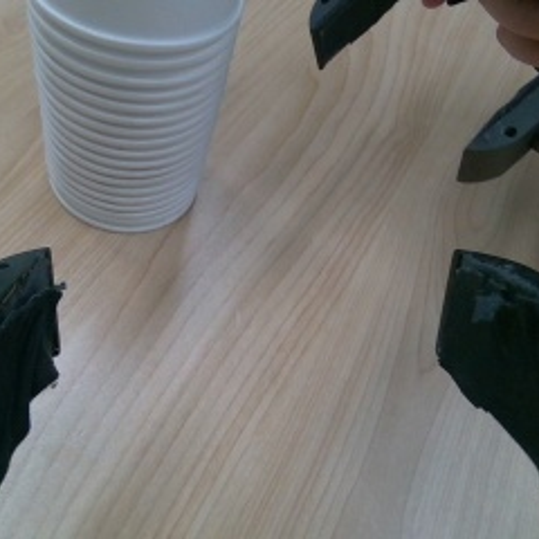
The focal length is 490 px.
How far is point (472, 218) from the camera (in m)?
0.263
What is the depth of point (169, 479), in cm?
17.1
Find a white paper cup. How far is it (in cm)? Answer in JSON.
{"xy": [131, 55], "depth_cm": 14.7}
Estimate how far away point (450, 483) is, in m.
0.186
